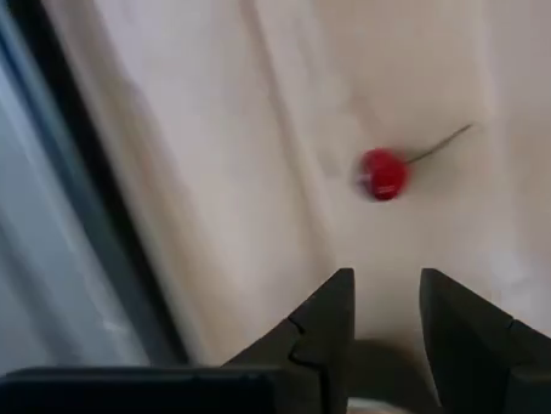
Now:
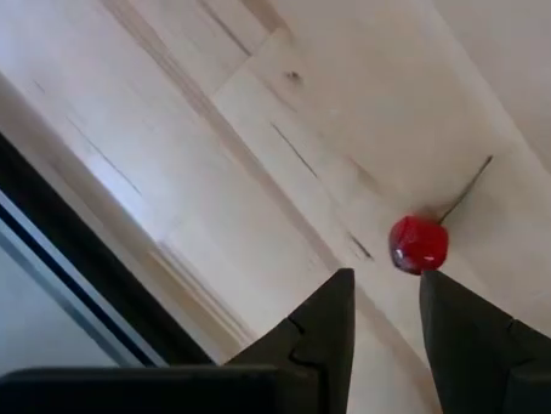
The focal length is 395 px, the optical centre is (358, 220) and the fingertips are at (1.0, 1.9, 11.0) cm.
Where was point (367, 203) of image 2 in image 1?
[350, 123]
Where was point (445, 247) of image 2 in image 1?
[402, 182]
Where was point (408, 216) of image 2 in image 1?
[380, 148]
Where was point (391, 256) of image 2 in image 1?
[356, 175]
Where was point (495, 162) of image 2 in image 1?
[472, 131]
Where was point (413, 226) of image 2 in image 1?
[382, 159]
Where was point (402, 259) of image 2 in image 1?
[364, 182]
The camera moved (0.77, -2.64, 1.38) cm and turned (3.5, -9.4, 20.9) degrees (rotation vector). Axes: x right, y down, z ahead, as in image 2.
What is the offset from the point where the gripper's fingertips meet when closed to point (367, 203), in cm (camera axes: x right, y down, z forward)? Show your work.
In image 1: (350, 123)
Lens distortion: small
Without the rotation = (350, 123) rotated by (-3.5, 9.4, -20.9) degrees = (384, 145)
Parallax in y = 145 - 203 = -58 px
Pixels from centre = 145 - 220 = -75 px
Depth = (focal length * move down - pixels from centre * move ahead) / parallax = (395 * (-2.64) - (-75) * 1.38) / (-58) = (-1042.8 - (-103.5)) / (-58) = -939.3 / (-58) = 16.2 cm
Right of the camera = (x - centre x) * depth / focal length = (367 - 358) * 16.2 / 395 = 0.4 cm
Down from the camera = (y - centre y) * depth / focal length = (203 - 220) * 16.2 / 395 = -0.7 cm
Offset = (right, down, depth) - fingertips = (0.4, -0.7, 16.2) - (1.0, 1.9, 11.0) = (-0.6, -2.6, 5.2) cm
Would closing now pinch that exact spot? no
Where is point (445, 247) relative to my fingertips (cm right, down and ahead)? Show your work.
In image 1: (402, 182)
Lens distortion: small
Without the rotation = (402, 182) rotated by (-3.5, 9.4, -20.9) degrees = (455, 180)
Parallax in y = 180 - 247 = -67 px
Pixels from centre = 180 - 220 = -40 px
Depth = (focal length * move down - pixels from centre * move ahead) / parallax = (395 * (-2.64) - (-40) * 1.38) / (-67) = (-1042.8 - (-55.2)) / (-67) = -987.6 / (-67) = 14.7 cm
Right of the camera = (x - centre x) * depth / focal length = (445 - 358) * 14.7 / 395 = 3.2 cm
Down from the camera = (y - centre y) * depth / focal length = (247 - 220) * 14.7 / 395 = 1.0 cm
Offset = (right, down, depth) - fingertips = (3.2, 1.0, 14.7) - (1.0, 1.9, 11.0) = (2.2, -0.9, 3.7) cm
Would closing now pinch that exact spot? no
